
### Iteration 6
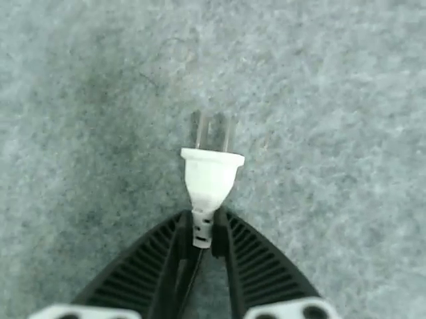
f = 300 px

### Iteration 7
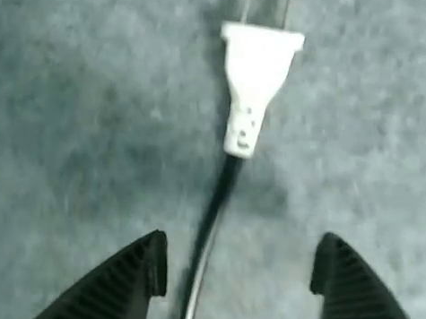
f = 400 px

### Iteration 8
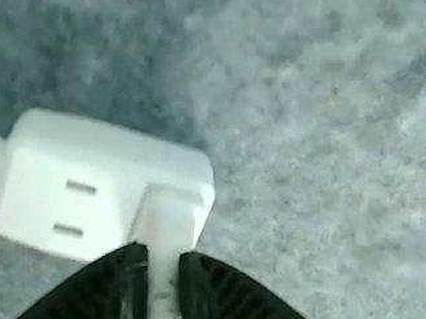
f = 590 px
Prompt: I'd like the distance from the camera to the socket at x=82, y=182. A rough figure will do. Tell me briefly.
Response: 14cm or so.

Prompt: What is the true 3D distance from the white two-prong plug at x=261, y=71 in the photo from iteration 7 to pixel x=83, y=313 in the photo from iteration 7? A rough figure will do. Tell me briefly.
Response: Just about 9cm.

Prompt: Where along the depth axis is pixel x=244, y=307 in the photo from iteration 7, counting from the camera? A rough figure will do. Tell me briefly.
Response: 14cm.

